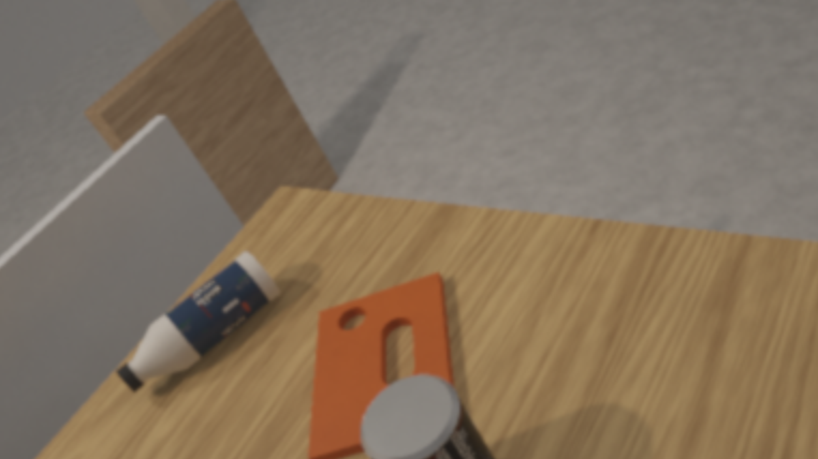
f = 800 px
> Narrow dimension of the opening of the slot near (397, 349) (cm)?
approximately 3.2 cm
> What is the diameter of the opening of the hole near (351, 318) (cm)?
approximately 3.1 cm
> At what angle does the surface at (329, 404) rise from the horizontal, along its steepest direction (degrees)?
approximately 0°
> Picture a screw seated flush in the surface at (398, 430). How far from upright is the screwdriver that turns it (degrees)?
approximately 0°
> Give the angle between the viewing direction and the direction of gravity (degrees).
approximately 54°
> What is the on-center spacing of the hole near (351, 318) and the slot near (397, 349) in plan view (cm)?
approximately 7.7 cm
